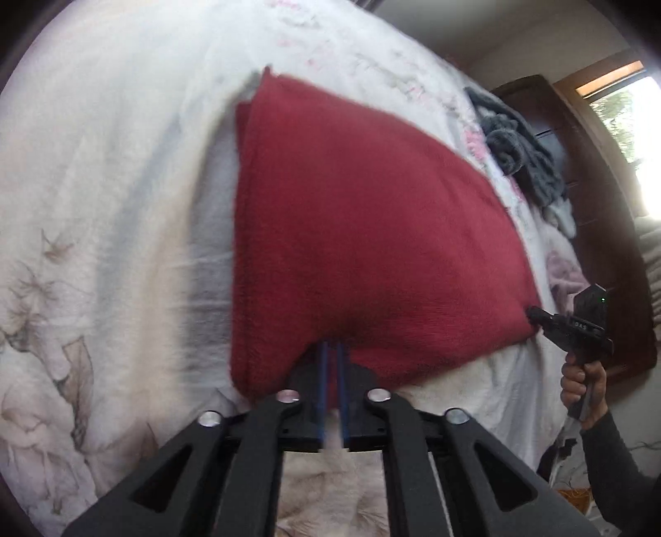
Measured from the camera, the point at 433,133 is 37.6 cm away.
The point at 480,173 sits 36.8 cm from the camera.
From the point at 469,149 to the point at 191,349 it is 59.0 cm.
